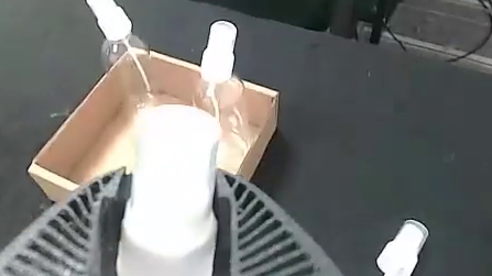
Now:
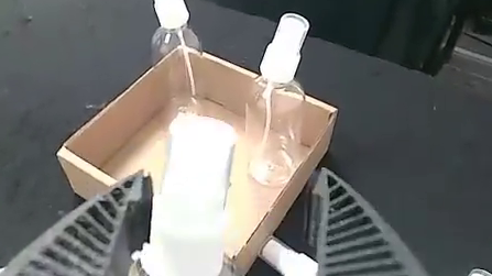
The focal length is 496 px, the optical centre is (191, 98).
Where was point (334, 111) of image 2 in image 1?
[275, 95]
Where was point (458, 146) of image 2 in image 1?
[390, 108]
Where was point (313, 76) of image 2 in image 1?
[256, 59]
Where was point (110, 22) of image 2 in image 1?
[62, 26]
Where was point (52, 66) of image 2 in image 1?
[12, 78]
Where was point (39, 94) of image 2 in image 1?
[4, 108]
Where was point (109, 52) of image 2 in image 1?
[65, 57]
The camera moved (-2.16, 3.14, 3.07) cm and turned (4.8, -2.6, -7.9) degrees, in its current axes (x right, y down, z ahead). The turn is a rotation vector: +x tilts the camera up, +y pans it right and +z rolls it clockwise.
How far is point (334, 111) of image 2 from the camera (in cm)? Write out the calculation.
Same point in image 1: (275, 95)
Lens distortion: small
Without the rotation = (275, 95) rotated by (-4.8, 2.6, 7.9) degrees = (295, 150)
Parallax in x = 295 - 334 = -39 px
Pixels from centre = 295 - 191 = 104 px
Depth = (focal length × move right - pixels from centre × move ahead) / parallax = (496 × (-2.16) - 104 × 3.07) / (-39) = (-1071.36 - 319.28) / (-39) = -1390.64 / (-39) = 35.7 cm
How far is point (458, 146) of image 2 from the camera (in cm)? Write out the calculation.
Same point in image 1: (390, 108)
Lens distortion: small
Without the rotation = (390, 108) rotated by (-4.8, 2.6, 7.9) degrees = (412, 180)
Parallax in x = 412 - 458 = -46 px
Pixels from centre = 412 - 191 = 221 px
Depth = (focal length × move right - pixels from centre × move ahead) / parallax = (496 × (-2.16) - 221 × 3.07) / (-46) = (-1071.36 - 678.47) / (-46) = -1749.83 / (-46) = 38.0 cm
